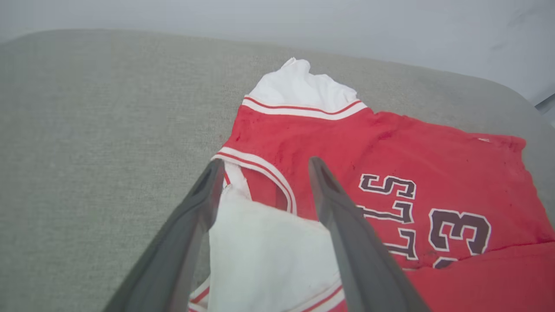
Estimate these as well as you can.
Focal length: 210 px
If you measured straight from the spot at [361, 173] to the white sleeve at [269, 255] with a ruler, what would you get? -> ~13.9 centimeters.
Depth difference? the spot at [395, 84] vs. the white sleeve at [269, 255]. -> ~20.8 centimeters.
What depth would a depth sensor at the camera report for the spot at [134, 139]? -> ~22.1 centimeters.
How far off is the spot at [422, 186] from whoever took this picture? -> ~25.0 centimeters.
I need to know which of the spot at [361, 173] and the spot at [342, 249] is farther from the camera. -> The spot at [361, 173].
